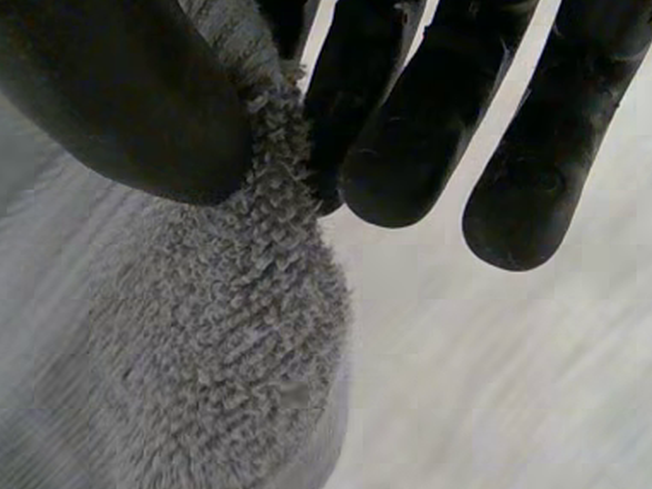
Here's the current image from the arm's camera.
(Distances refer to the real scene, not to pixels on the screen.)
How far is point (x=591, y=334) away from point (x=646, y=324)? 4.6 centimetres
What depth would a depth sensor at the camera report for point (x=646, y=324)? 56.0 centimetres
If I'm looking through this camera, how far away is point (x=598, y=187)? 58.0 centimetres
